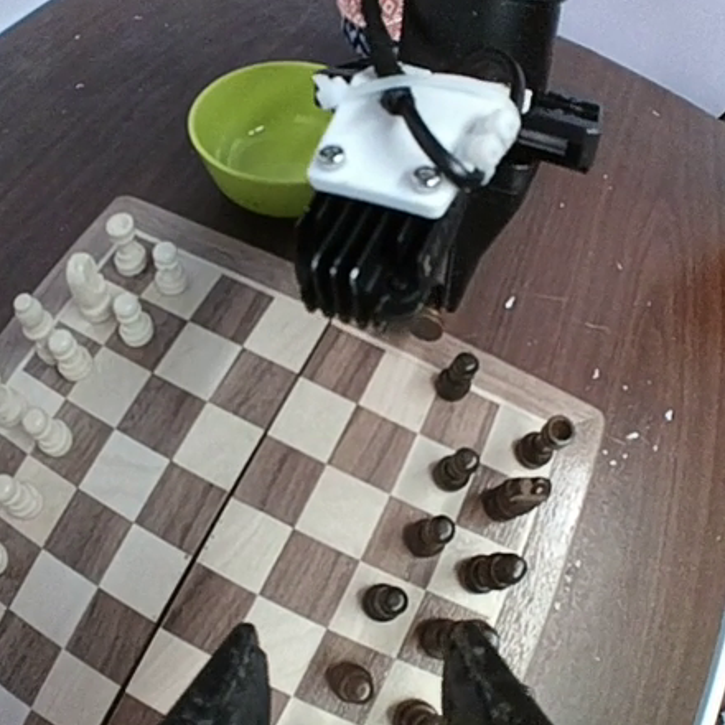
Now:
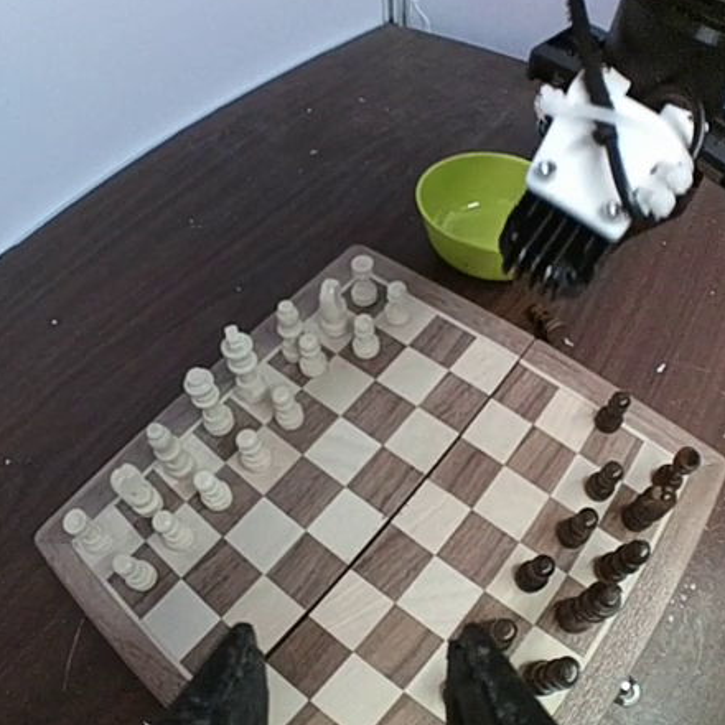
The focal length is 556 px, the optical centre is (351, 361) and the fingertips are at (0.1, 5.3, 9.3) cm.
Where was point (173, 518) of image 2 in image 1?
out of view
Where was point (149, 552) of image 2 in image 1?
out of view
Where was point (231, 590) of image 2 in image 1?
[33, 672]
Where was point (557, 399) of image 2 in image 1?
[385, 366]
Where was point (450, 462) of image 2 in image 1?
[258, 470]
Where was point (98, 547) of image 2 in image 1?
out of view
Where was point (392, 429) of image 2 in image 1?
[180, 437]
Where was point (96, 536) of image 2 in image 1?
out of view
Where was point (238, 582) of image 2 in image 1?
[37, 661]
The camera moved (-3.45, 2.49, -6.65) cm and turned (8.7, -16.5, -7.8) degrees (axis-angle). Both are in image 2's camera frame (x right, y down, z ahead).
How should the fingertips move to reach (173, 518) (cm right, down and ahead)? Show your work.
Match in image 1: out of view, so can't triangulate
Depth by eye ≈ 25.1 cm
Right of the camera ≈ -8.6 cm
Down from the camera ≈ 7.5 cm
Offset = (right, down, depth) - fingertips = (-8.6, 7.5, 25.1) - (0.1, 5.3, 9.3) = (-8.7, 2.2, 15.8) cm
Between the fingers? no
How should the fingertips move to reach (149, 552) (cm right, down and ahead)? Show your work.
Match in image 1: out of view, so can't triangulate
Depth by eye ≈ 26.4 cm
Right of the camera ≈ -10.5 cm
Down from the camera ≈ 9.9 cm
Offset = (right, down, depth) - fingertips = (-10.5, 9.9, 26.4) - (0.1, 5.3, 9.3) = (-10.6, 4.6, 17.1) cm
Between the fingers? no
